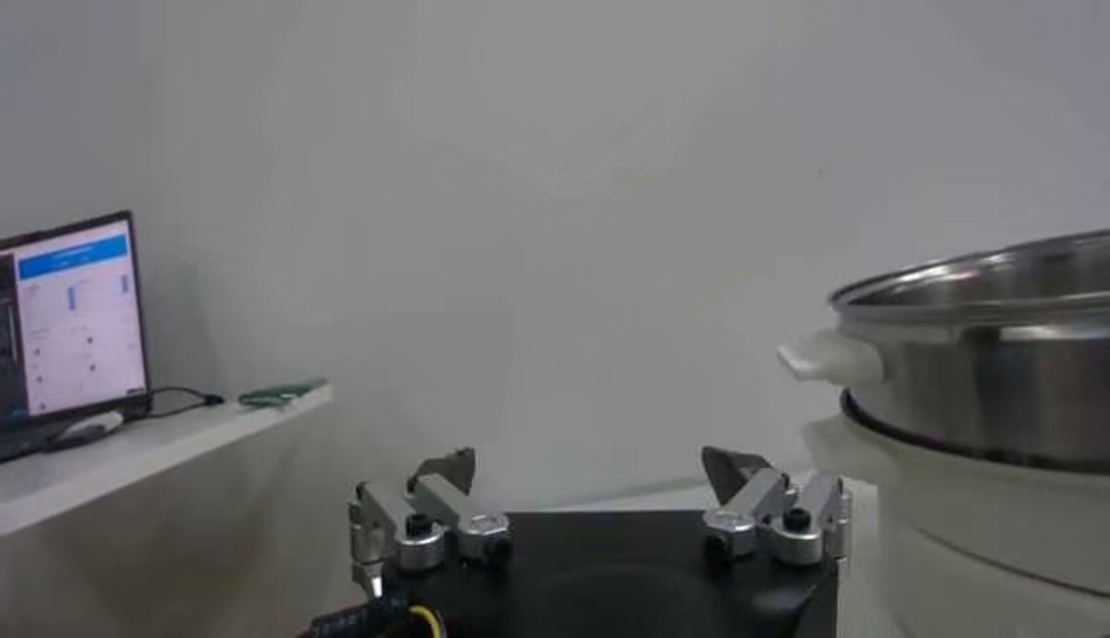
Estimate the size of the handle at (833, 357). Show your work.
Physical size ≈ 6.5 cm
Endpoints: (779, 348), (882, 366)
Size in pixels = √((882 - 779)² + (366 - 348)²) = 105 px
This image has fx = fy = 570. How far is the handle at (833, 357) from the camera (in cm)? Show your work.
Distance = focal length · physical size / size in pixels = 570 · 6.5 / 105 = 35.3 cm
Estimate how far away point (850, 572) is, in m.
0.439
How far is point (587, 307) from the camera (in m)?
0.672
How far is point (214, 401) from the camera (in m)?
0.701
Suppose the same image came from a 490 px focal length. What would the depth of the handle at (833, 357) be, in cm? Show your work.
Distance = focal length · physical size / size in pixels = 490 · 6.5 / 105 = 30.3 cm
